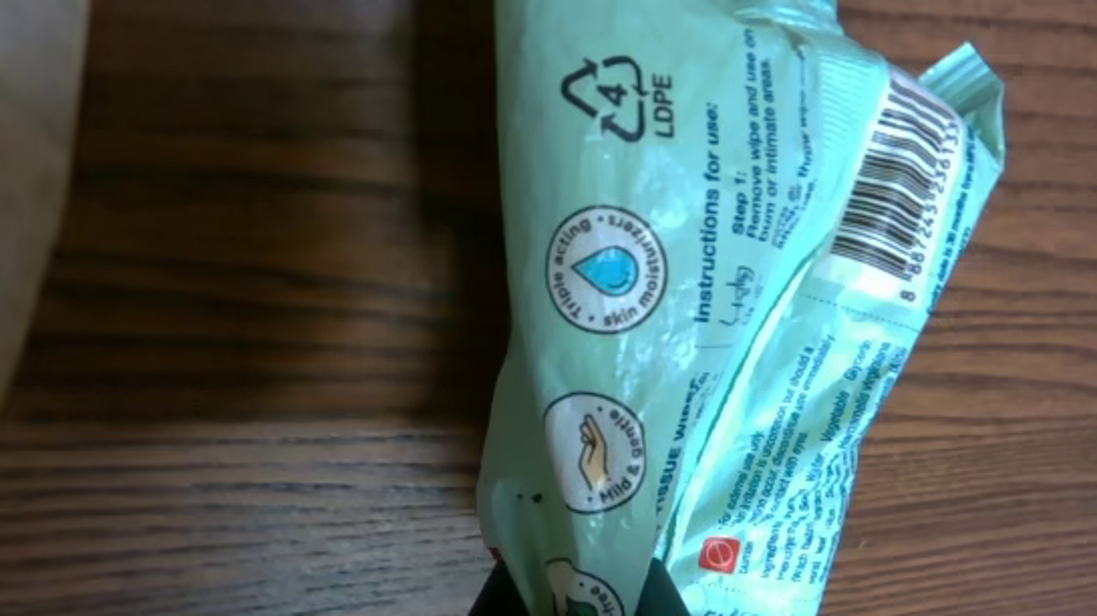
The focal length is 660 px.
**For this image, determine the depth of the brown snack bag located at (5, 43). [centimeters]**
7.8 centimeters.

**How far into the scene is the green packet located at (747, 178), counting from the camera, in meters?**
0.075 meters.

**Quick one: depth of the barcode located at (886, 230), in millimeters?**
92 millimeters.

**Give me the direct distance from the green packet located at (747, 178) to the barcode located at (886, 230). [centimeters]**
3.0 centimeters.

